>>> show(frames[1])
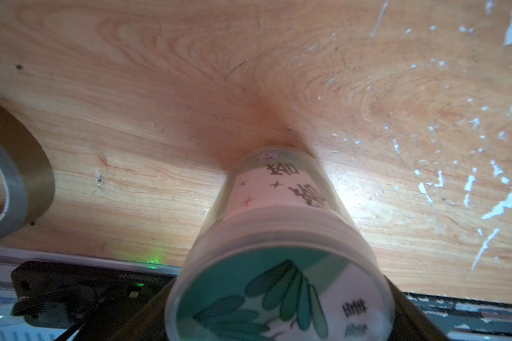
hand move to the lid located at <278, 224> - Left 0.0 cm, then up 5.0 cm, then back 1.9 cm.
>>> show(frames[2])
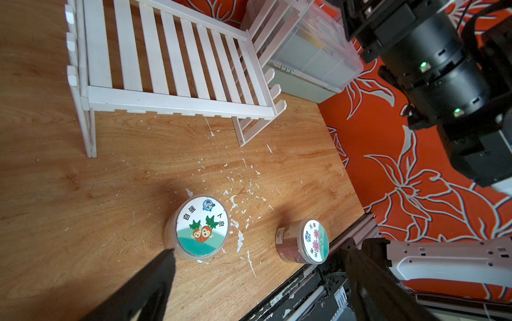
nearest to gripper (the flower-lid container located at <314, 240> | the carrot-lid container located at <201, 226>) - The carrot-lid container.
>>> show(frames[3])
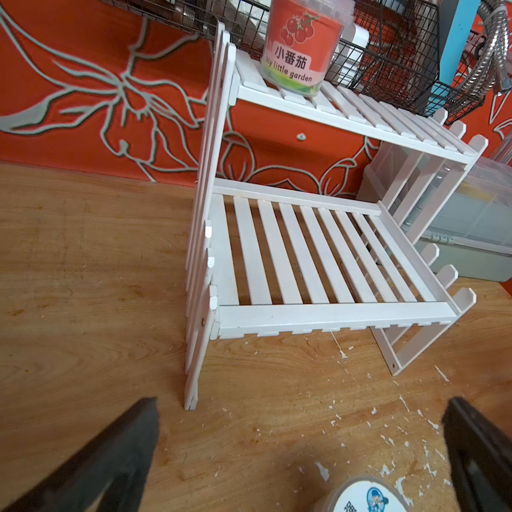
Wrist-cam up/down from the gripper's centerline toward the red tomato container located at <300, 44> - Up.
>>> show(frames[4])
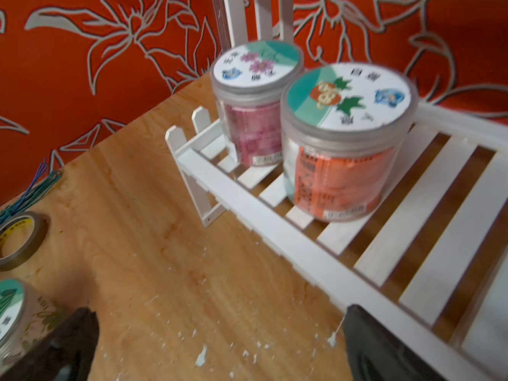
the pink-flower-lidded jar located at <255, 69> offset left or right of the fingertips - Right 3.1 cm.
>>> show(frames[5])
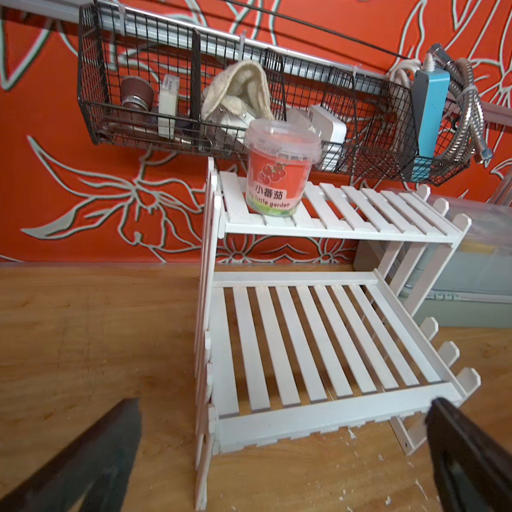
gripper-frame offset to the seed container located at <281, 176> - Right 0.1 cm, then up 2.7 cm, then forward 18.7 cm.
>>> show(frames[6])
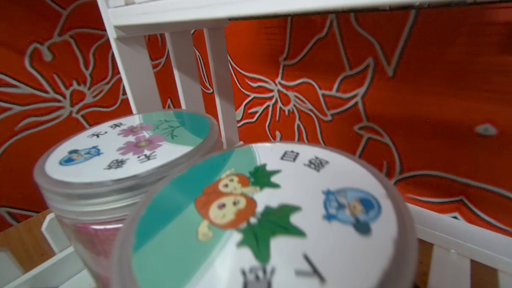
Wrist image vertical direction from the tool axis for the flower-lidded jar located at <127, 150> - Up.
